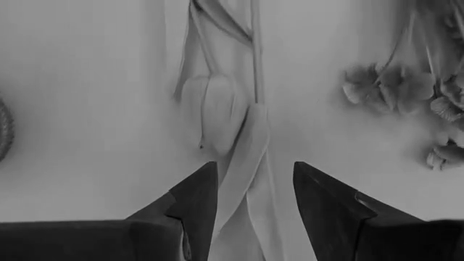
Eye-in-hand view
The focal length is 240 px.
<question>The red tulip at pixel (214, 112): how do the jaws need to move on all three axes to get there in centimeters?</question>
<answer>Move the gripper 2.1 centimetres to the left, 2.3 centimetres up and 2.3 centimetres forward.</answer>
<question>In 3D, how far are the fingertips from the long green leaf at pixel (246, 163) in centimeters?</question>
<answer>Estimated at 2.9 centimetres.</answer>
